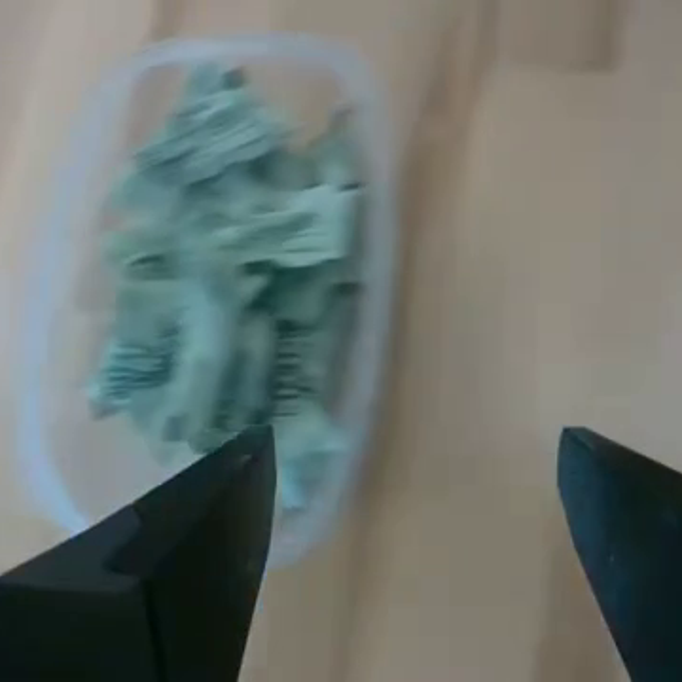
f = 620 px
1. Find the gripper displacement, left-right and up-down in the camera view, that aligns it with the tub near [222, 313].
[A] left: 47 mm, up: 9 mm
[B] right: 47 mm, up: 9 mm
[A]
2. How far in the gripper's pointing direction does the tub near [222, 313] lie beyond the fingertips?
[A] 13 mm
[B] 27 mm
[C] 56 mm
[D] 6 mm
[C]
